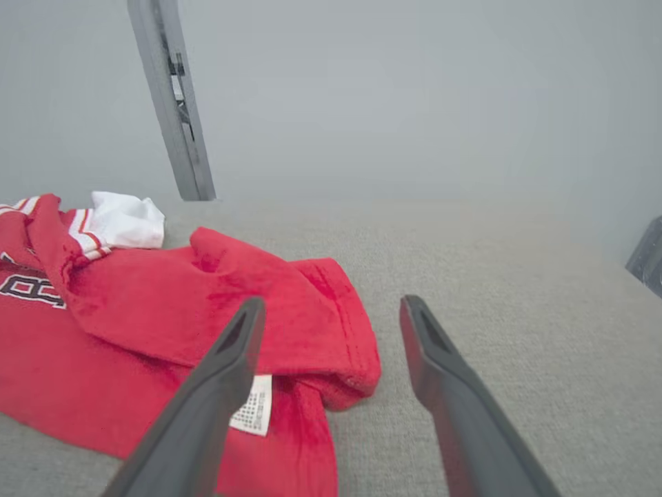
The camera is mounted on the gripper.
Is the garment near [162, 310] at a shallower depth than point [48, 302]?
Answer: yep
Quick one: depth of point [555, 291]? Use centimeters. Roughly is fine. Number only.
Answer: 27
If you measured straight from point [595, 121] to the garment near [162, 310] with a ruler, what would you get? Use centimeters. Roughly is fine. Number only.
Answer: 75
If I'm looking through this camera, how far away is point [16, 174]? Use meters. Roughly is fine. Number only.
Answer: 0.69
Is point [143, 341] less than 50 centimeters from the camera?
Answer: yep
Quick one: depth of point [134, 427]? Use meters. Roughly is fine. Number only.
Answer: 0.16
